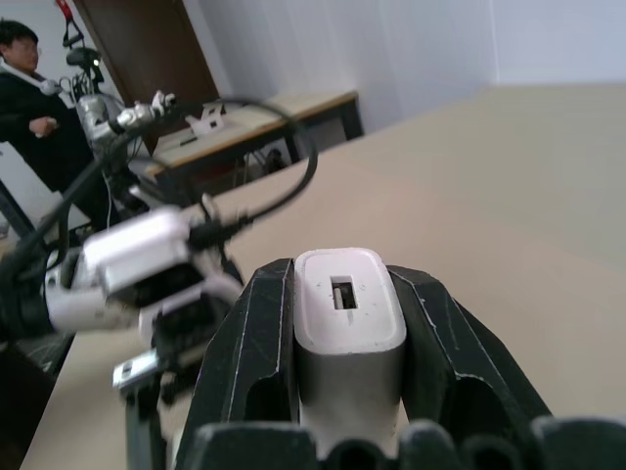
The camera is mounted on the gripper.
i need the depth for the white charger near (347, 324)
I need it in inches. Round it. 3 in
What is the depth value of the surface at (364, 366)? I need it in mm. 71 mm
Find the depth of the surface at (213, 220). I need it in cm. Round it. 18 cm
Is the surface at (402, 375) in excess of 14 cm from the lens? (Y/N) N
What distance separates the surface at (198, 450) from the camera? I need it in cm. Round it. 5 cm
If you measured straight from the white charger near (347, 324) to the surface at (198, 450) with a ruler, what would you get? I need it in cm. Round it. 3 cm
